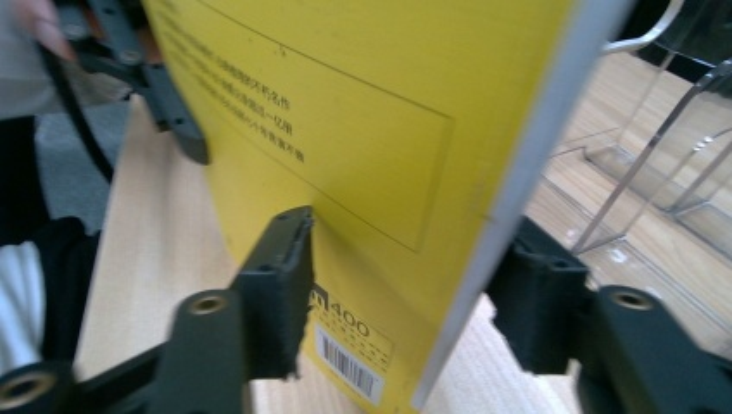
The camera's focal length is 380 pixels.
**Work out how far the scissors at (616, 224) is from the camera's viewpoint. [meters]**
scissors not visible

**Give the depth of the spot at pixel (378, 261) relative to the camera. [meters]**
0.087

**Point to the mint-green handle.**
not visible

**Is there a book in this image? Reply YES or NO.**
YES

